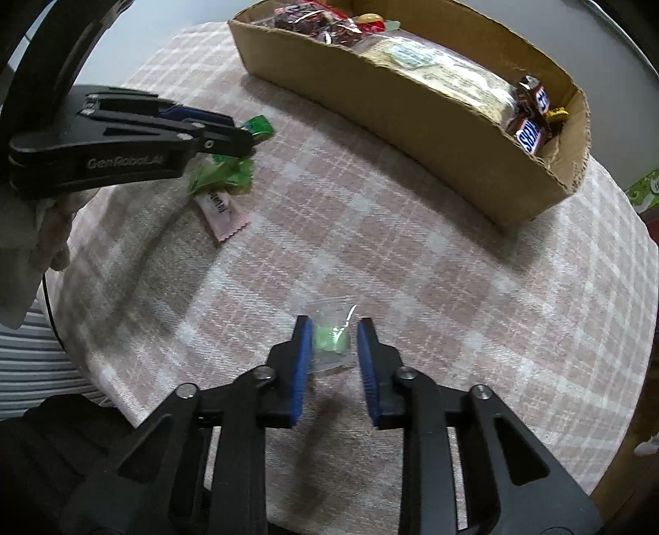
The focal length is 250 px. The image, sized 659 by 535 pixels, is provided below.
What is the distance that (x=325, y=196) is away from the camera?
143 mm

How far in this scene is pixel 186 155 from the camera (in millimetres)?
82

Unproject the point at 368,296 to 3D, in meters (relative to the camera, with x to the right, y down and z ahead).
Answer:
(0.019, 0.018, 0.128)

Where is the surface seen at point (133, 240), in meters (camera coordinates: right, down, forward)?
(-0.143, -0.014, 0.143)

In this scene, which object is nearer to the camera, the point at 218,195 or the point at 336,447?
the point at 336,447

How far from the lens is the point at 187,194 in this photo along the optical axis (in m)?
0.147

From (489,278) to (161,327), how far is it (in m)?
0.200

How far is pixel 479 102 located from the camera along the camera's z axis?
105 mm

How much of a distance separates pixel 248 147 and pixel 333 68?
2.82 inches

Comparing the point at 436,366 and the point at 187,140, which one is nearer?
the point at 187,140

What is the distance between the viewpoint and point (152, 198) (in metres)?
0.149

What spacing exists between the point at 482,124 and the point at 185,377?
0.655 feet

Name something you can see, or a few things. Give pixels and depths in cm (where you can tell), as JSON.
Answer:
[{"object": "small clear packet", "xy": [332, 342]}, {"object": "pink packet", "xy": [223, 214], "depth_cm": 14.1}]

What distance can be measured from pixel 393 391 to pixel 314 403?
63 mm

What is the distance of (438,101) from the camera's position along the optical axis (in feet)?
0.287

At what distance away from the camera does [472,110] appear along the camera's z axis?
79mm

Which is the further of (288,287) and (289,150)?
(289,150)

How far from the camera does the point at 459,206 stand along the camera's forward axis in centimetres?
13.7
